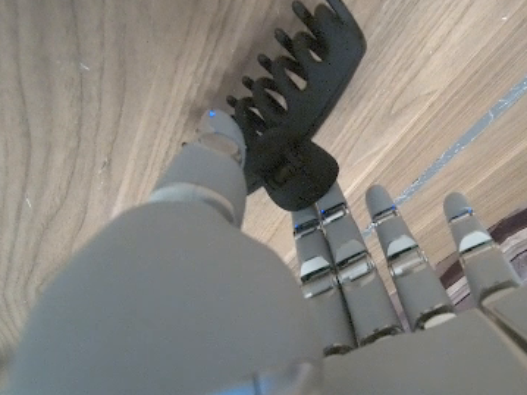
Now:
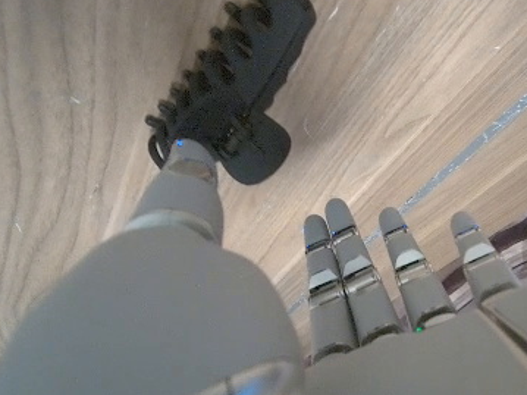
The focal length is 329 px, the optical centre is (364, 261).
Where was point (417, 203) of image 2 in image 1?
[422, 186]
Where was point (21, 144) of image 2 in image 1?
[31, 113]
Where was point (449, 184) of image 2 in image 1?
[455, 166]
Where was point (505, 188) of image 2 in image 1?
[511, 172]
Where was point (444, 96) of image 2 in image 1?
[450, 70]
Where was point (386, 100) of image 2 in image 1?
[393, 73]
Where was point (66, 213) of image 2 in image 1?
[76, 188]
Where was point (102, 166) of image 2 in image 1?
[110, 139]
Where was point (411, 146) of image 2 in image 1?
[417, 123]
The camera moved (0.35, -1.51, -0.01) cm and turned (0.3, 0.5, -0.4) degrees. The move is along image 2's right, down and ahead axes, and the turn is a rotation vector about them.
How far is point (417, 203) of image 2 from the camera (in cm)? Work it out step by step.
Same point in image 1: (422, 186)
Lens distortion: small, but non-square pixels can throw off triangulation
Depth ≈ 36.7 cm
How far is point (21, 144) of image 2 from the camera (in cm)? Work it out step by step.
Same point in image 1: (31, 113)
Lens distortion: small, but non-square pixels can throw off triangulation
Depth ≈ 16.6 cm
